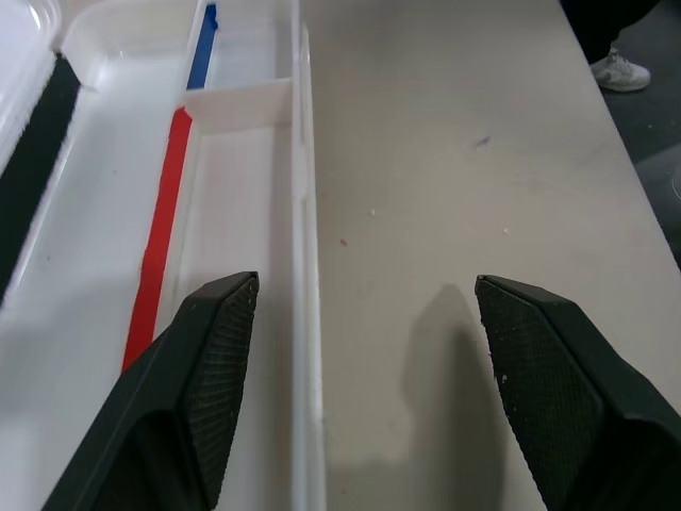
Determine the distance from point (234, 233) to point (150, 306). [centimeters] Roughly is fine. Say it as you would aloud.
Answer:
Three centimetres.
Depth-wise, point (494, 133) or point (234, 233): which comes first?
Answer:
Point (234, 233).
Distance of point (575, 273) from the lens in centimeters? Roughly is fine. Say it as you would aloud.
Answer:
Twelve centimetres.
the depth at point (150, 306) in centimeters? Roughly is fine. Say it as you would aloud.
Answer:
Eleven centimetres.
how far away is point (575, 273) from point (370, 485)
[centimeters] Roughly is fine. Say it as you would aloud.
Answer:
Eight centimetres.
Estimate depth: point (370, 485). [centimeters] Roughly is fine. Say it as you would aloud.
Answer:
Ten centimetres.
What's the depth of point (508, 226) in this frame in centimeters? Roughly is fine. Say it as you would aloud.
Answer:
Thirteen centimetres.
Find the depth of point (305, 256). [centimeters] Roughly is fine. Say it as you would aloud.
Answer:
Eleven centimetres.
